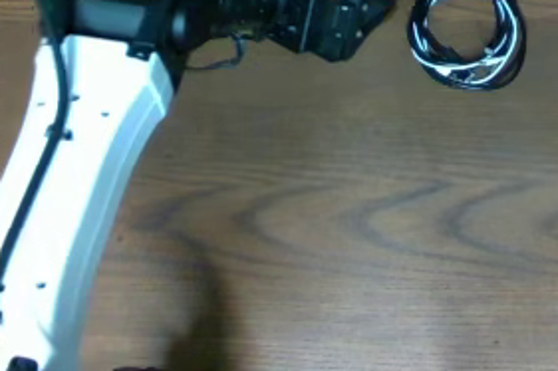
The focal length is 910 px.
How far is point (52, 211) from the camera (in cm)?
44.1
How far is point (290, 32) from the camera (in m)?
0.650
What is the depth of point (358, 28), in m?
0.683
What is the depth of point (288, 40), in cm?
65.2
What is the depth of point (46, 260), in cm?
43.0
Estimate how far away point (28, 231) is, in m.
0.436
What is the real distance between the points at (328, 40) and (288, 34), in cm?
2.9
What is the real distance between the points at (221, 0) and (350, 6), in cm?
9.3
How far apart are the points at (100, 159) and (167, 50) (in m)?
0.078
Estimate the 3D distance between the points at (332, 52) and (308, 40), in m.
0.020
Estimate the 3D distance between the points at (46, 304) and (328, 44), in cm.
29.2
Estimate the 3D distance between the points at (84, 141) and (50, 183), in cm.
2.7
